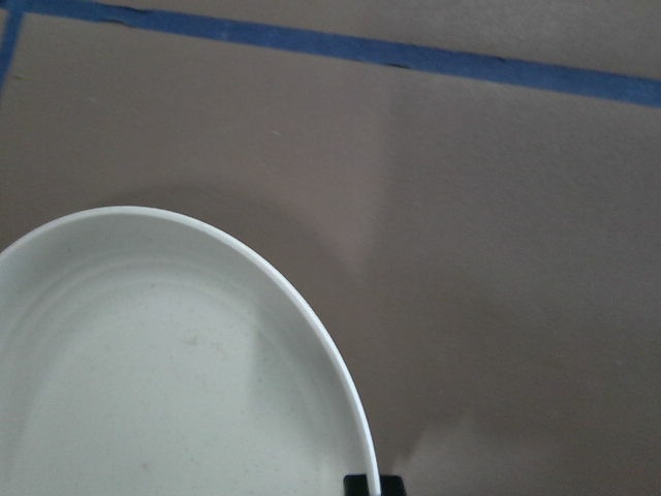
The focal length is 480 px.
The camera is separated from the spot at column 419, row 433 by 18 cm.
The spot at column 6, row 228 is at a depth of 23 cm.
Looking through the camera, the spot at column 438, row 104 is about 19 cm away.
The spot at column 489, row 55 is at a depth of 19 cm.
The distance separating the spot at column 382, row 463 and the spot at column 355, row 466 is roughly 2 cm.
